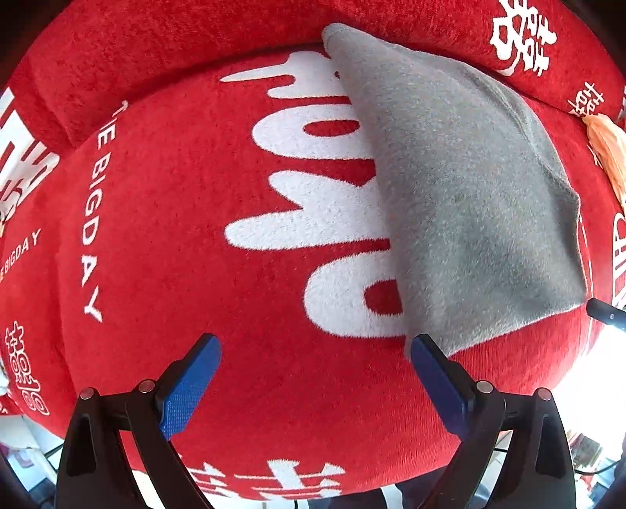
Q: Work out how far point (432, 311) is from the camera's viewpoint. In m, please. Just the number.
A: 0.127
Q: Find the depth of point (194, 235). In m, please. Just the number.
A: 0.164
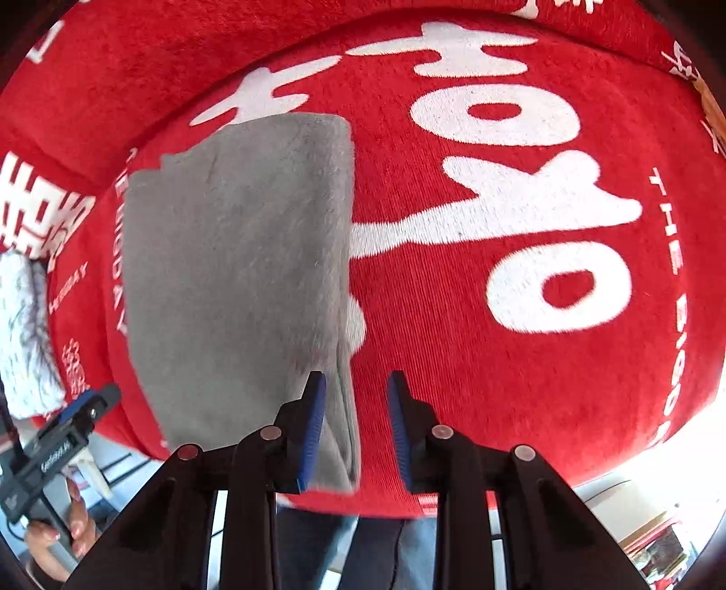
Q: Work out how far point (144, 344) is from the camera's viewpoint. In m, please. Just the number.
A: 0.168
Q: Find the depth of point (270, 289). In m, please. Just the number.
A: 0.144
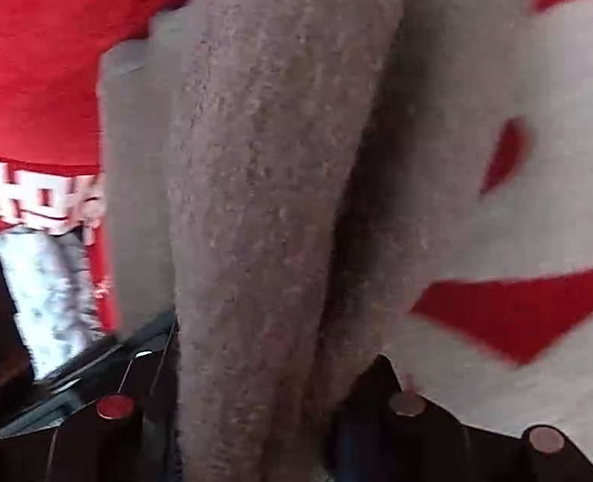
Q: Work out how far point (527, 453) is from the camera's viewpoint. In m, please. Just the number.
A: 0.080
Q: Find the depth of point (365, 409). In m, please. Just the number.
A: 0.096
